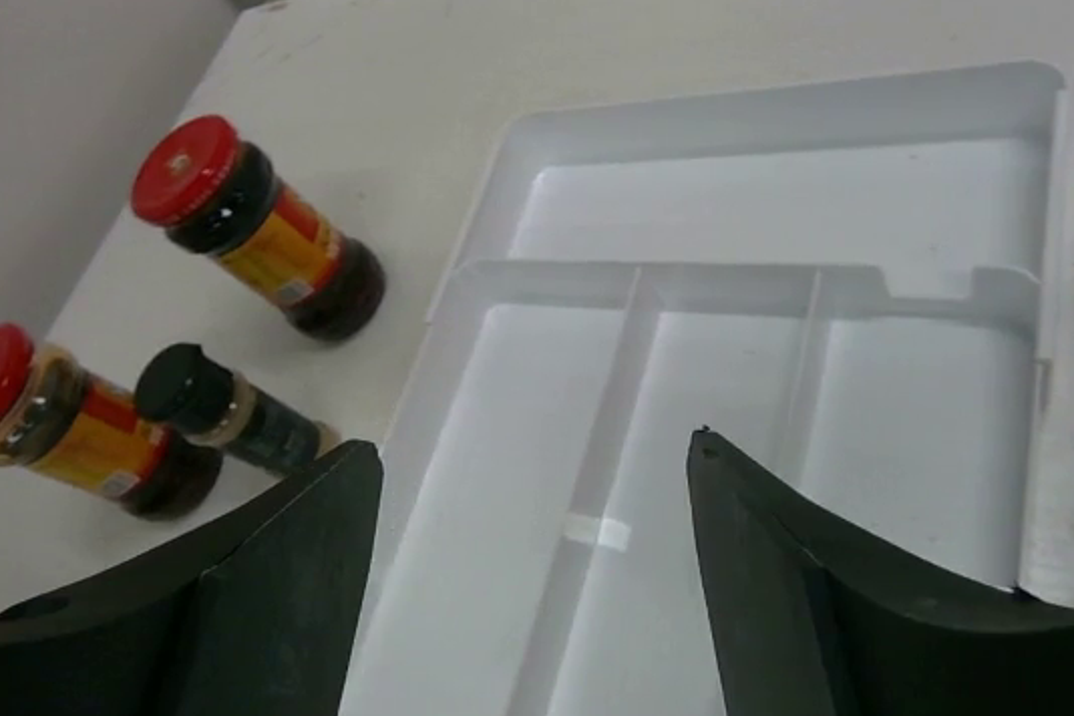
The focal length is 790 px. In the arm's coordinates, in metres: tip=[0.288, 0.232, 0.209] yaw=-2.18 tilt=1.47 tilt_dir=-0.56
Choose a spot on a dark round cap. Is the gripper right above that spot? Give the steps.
Dark round cap: pixel (186, 389)
Going straight down, the gripper lands at: (772, 656)
Gap right in the image ≈ -0.222 m
Gap up in the image ≈ 0.118 m
Image right, in the arm's axes = (cos(yaw), sin(yaw)) = (cos(-2.18), sin(-2.18)) = (-0.572, -0.820)
Image up, in the arm's axes = (-sin(yaw), cos(yaw)) = (0.820, -0.572)
Move = gap right × image right + gap up × image up = -0.222 × (-0.572, -0.820) + 0.118 × (0.820, -0.572) = (0.224, 0.115) m
New position = tip + move = (0.288, 0.232) + (0.224, 0.115) = (0.512, 0.347) m
Length of the move = √(0.224² + 0.115²) = 0.252 m
Lined up (within 0.02 m)? 0.252 ≥ 0.02, so no
